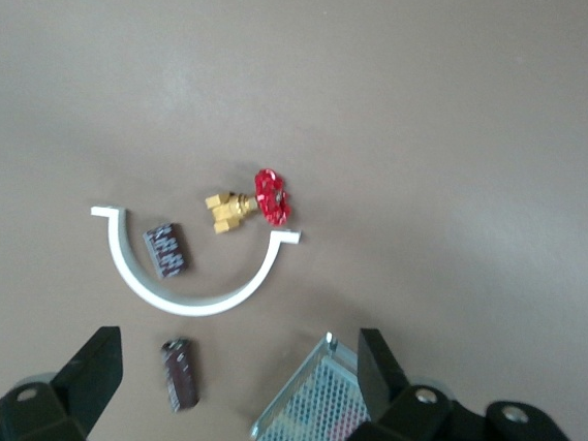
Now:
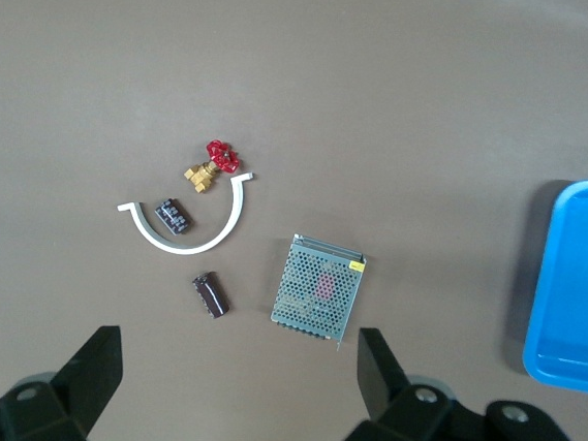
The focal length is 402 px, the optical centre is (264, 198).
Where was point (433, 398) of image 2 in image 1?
on the gripper
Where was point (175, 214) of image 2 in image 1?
[172, 249]
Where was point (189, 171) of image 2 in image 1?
[215, 199]
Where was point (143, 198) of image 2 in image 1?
[133, 204]
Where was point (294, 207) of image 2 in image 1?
[340, 297]
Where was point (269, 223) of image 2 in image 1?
[297, 306]
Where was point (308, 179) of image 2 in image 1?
[374, 268]
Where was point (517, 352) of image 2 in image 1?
out of view
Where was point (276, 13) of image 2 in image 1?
[421, 22]
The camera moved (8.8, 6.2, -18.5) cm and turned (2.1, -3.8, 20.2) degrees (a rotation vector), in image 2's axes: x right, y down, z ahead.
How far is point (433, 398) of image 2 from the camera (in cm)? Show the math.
Same point in image 1: it moves with the camera, so can't triangulate
Depth by eye ≈ 10.2 cm
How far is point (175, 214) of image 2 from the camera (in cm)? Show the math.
Same point in image 1: (172, 249)
Lens distortion: small
With the camera's turn undone = (172, 249) rotated by (-2.1, 3.8, -20.2) degrees = (224, 287)
Parallax in y = 287 - 214 = 73 px
Pixels from centre = 287 - 198 = 89 px
Depth = (focal length × move down - pixels from centre × move ahead) / parallax = (402 × 6.2 - 89 × (-18.5)) / 73 = (2492.4 - (-1646.5)) / 73 = 4138.9 / 73 = 56.7 cm
